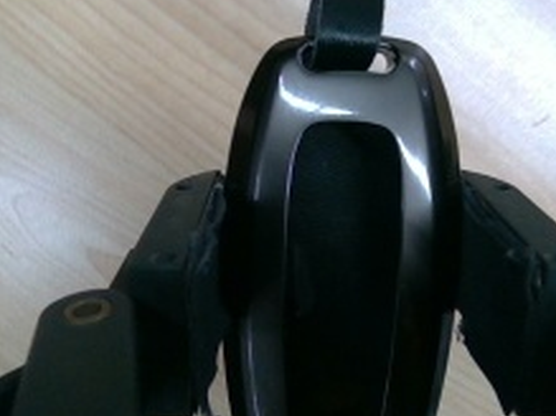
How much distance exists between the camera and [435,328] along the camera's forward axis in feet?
0.300

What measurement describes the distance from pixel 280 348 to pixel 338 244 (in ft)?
0.064

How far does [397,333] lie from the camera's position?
0.091 metres

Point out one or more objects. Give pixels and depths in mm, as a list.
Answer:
- glossy black key fob [341,270]: 90 mm

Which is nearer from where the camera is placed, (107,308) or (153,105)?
(107,308)

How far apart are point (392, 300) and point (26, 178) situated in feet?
0.715

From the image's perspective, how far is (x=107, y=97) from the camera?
24.8cm

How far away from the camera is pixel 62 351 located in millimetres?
62

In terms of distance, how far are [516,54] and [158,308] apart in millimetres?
205

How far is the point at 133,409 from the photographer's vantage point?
54 millimetres

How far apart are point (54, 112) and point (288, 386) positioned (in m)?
0.203

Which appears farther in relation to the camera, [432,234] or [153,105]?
[153,105]

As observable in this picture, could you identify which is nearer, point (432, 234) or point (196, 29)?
point (432, 234)

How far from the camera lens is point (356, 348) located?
93 millimetres

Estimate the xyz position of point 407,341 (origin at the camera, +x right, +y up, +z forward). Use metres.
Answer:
(0.021, -0.022, 0.091)

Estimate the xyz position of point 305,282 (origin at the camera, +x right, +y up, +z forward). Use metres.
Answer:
(0.005, -0.012, 0.091)

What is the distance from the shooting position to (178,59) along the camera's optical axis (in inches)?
9.50

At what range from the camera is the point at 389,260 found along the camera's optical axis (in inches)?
3.50
